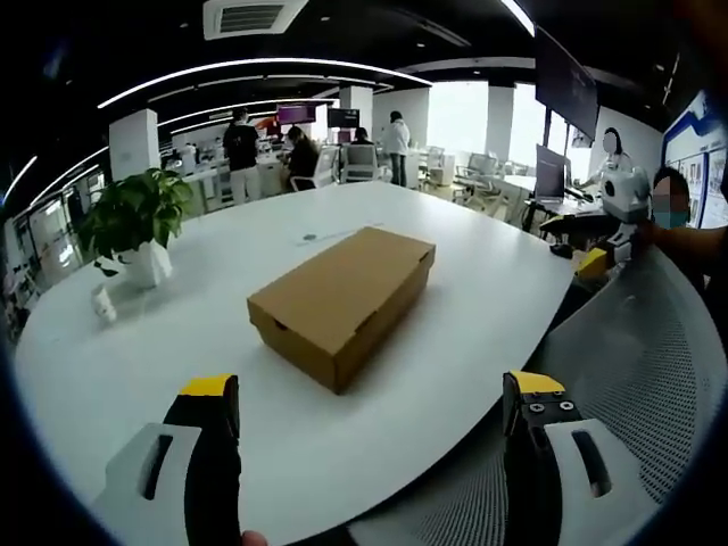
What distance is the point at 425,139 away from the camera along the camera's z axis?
17.257 ft

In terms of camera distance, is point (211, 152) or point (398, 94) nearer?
point (211, 152)

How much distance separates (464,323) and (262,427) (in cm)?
34.8

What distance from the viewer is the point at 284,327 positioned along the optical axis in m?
0.26

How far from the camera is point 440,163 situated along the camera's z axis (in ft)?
14.33

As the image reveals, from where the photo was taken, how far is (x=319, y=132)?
13.783ft

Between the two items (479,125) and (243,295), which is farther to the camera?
(479,125)

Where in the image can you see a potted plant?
(134, 221)

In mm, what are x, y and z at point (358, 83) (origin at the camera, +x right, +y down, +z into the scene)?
(-367, -5403, 5376)

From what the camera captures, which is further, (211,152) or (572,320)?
(211,152)

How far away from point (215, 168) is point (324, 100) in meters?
5.34

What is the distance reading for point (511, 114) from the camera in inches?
140.75

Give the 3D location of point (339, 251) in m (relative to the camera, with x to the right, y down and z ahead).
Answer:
(-0.054, -0.032, 0.401)

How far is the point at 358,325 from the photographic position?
0.858ft

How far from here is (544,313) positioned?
39.6cm

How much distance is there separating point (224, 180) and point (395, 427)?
3256mm

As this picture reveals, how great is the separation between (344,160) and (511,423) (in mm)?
3467

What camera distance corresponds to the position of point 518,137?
3.69 meters
